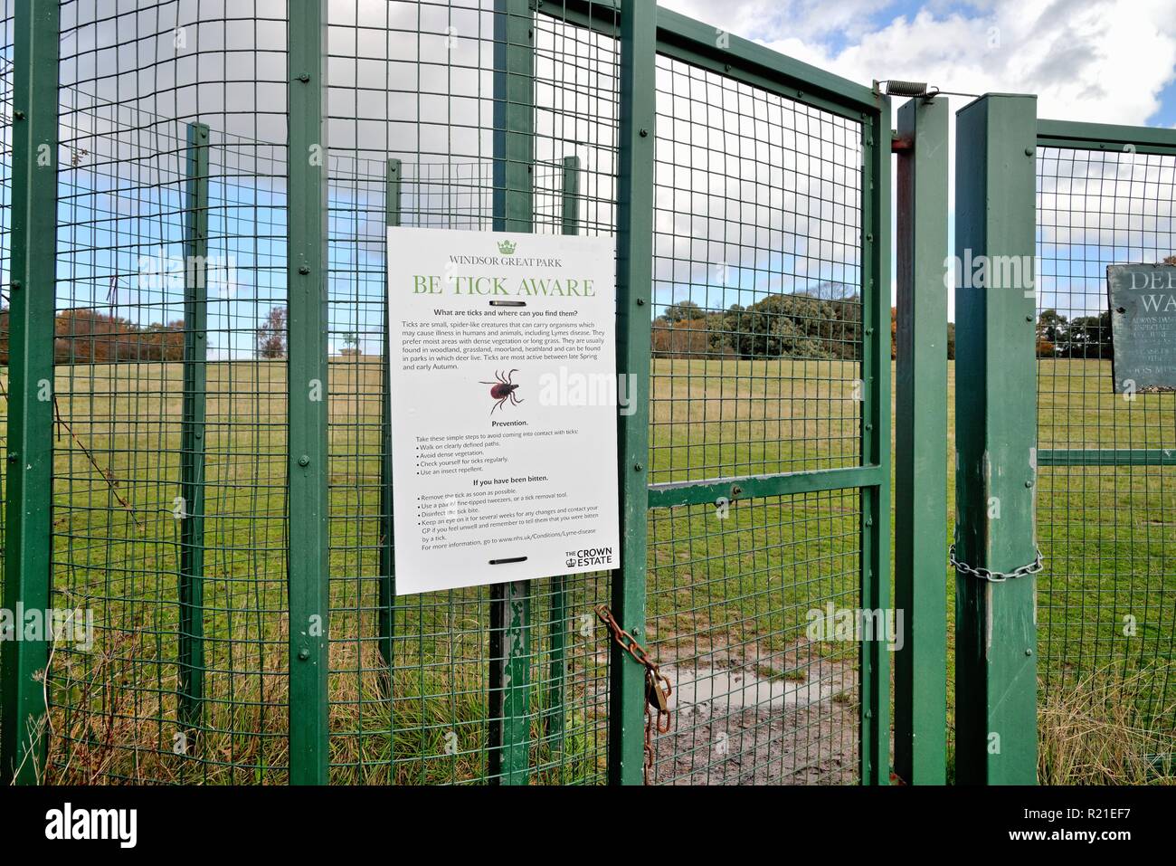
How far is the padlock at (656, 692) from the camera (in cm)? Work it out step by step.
Edge pixels: (657, 672), (658, 713)
Physical size ≈ 15.0 cm
Size in the image = √((658 − 657)² + (713 − 672)²) = 41 px
Focal length ≈ 750 px
Distance = focal length × physical size ÷ size in the image = 750 × 15.0 ÷ 41 = 274.4 cm
